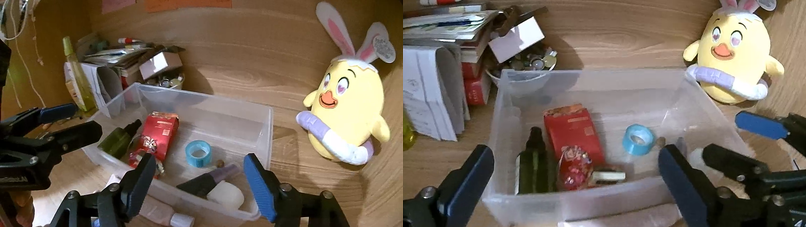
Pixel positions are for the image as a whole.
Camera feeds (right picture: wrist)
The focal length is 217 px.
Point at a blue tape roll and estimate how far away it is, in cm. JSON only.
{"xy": [639, 138], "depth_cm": 26.1}
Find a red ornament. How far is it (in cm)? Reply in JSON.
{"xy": [575, 171], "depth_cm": 22.3}
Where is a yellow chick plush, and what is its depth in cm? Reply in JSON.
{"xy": [732, 57], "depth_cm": 29.4}
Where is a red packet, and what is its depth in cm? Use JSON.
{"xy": [573, 133], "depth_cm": 25.1}
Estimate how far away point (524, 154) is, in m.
0.207
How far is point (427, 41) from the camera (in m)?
0.190
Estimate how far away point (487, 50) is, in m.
0.288
